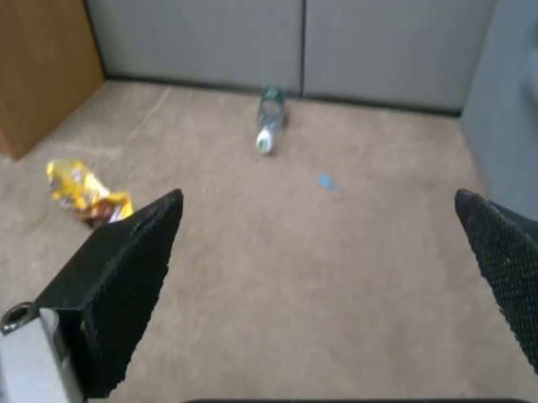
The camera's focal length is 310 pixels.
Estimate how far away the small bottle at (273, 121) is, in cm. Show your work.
Real span: about 6.6 cm
Edge pixels: (258, 120), (284, 122)
Span in the image = sqrt((284 - 258)^2 + (122 - 120)^2) = 26 px
Depth = focal length * real span / span in the image = 310 * 6.6 / 26 = 78.7 cm
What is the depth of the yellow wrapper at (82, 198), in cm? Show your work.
Real span: about 7.3 cm
Edge pixels: (74, 211), (98, 178)
Span in the image = sqrt((98 - 74)^2 + (211 - 178)^2) = 41 px
Depth = focal length * real span / span in the image = 310 * 7.3 / 41 = 55.2 cm
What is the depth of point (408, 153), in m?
0.70
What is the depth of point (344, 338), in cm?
42.1
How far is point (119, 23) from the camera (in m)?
0.83
